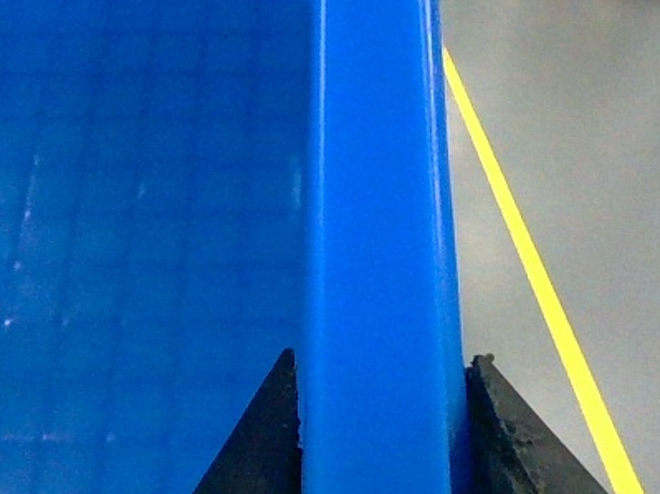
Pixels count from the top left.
Kindly provide the distance between the surface at [95, 266] and the surface at [161, 309].
Options: 5 cm | 10 cm | 3 cm
Answer: 3 cm
Kindly provide the distance between the surface at [377, 390] and the surface at [260, 356].
Options: 16 cm | 33 cm
Answer: 16 cm
Kindly provide the distance between the surface at [578, 466] and the surface at [417, 66].
Options: 22 cm | 5 cm | 14 cm | 8 cm
Answer: 5 cm
which one closer to camera, the surface at [578, 466] or the surface at [119, 313]?
Options: the surface at [119, 313] | the surface at [578, 466]
Answer: the surface at [578, 466]
please estimate depth for the surface at [377, 390]
Options: 24 cm | 7 cm | 44 cm | 14 cm
Answer: 7 cm
